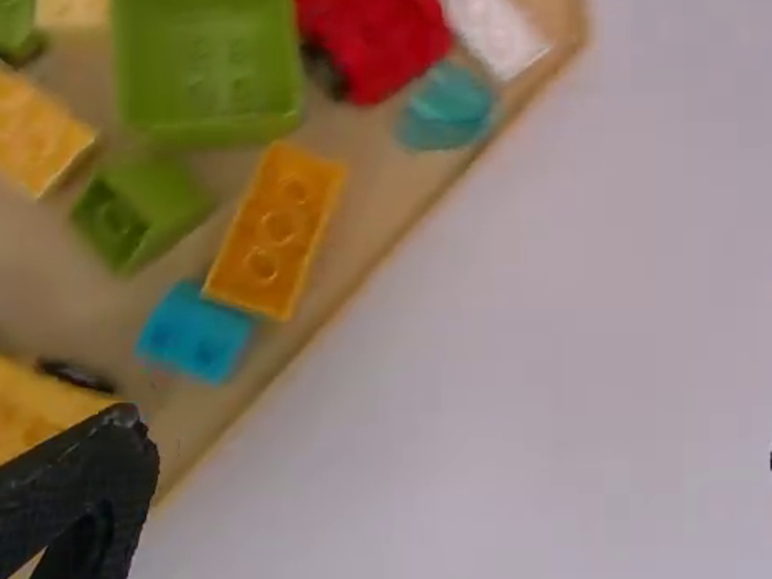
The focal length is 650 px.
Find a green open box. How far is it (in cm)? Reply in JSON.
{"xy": [208, 52], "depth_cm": 25.2}
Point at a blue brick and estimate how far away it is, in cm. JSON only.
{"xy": [197, 331], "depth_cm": 22.8}
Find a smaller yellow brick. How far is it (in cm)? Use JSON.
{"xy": [17, 127], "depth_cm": 24.0}
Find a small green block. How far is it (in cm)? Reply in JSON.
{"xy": [142, 207], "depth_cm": 23.1}
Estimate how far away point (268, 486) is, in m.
0.25
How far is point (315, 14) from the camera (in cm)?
26.7
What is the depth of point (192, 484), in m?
0.24
